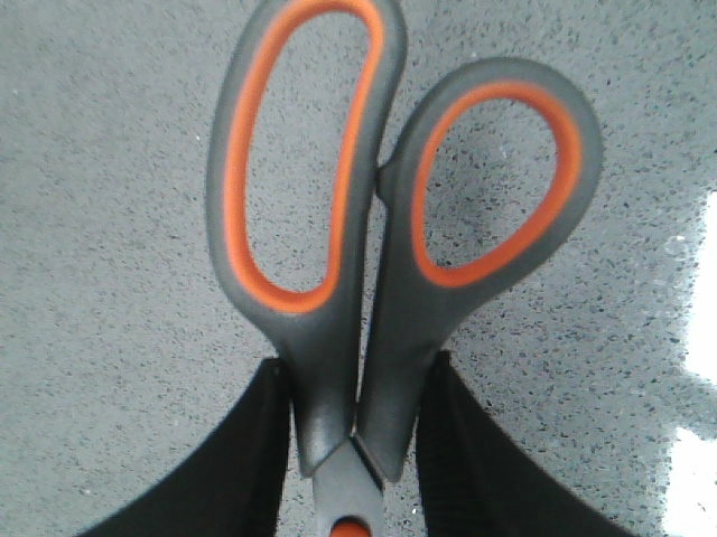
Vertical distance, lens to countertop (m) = 0.289
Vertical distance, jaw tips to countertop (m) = 0.181
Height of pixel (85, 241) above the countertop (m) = 0.000
